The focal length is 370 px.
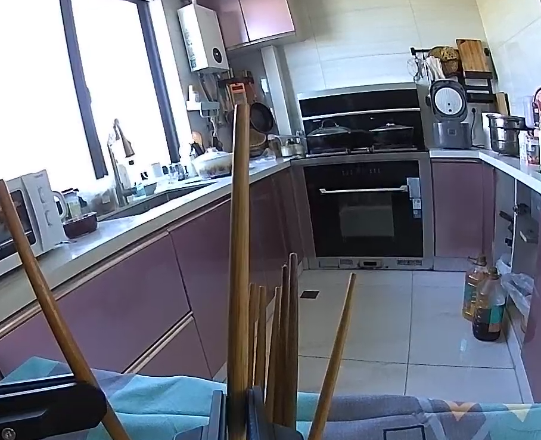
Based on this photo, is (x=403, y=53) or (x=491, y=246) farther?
(x=403, y=53)

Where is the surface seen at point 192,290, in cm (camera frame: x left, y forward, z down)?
(27.4, 125.2, 24.6)

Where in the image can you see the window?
(58, 84)

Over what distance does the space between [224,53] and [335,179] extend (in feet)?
4.008

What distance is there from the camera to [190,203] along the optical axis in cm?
129.0

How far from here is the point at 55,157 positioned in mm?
1435

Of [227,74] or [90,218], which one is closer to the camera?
[90,218]

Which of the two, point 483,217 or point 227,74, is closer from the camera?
point 483,217

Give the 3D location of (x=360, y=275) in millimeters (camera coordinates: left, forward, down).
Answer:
(-581, 2299, 337)

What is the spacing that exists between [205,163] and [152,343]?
122.7 cm

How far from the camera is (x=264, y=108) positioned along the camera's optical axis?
2.764 metres

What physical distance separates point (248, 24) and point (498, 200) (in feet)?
6.495

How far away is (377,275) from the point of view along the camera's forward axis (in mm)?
2258

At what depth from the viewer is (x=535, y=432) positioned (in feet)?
0.733

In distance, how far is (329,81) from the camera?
2620mm

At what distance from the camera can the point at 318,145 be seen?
7.954 feet

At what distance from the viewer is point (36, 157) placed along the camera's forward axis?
1.328 m

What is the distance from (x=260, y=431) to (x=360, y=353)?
1.567m
